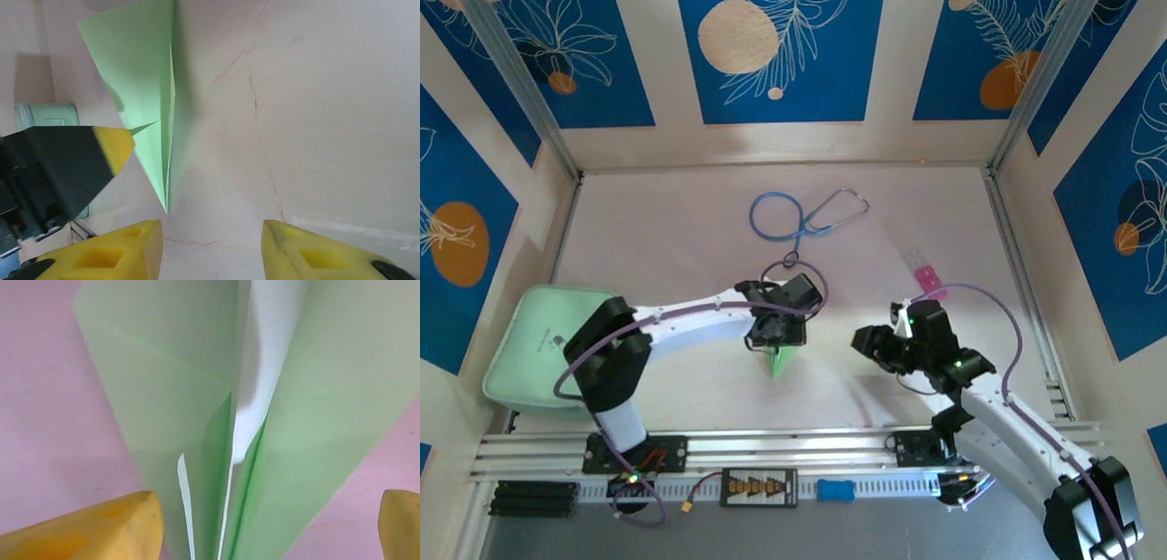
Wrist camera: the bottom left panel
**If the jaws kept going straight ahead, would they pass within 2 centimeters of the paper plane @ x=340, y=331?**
no

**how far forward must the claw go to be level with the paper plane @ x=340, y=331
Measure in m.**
I'd say 0.061 meters.

